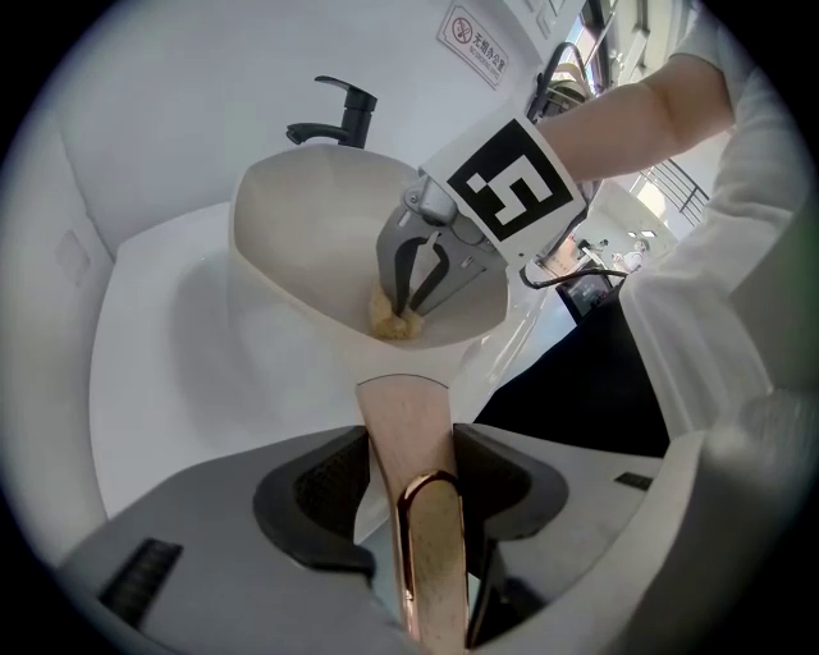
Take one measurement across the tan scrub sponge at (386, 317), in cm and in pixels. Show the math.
Real size ≈ 5.6 cm
Endpoints: (370, 306), (413, 338)
Size in the image = √((413 - 370)² + (338 - 306)²) = 54 px
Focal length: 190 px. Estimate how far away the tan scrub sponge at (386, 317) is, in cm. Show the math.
Distance from the camera = focal length · real size / size in the image = 190 · 5.6 / 54 = 19.7 cm
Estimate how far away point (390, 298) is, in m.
0.203
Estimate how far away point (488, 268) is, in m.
0.155
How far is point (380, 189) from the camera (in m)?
0.272
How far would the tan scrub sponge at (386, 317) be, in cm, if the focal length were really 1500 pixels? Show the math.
Distance from the camera = focal length · real size / size in the image = 1500 · 5.6 / 54 = 155.6 cm
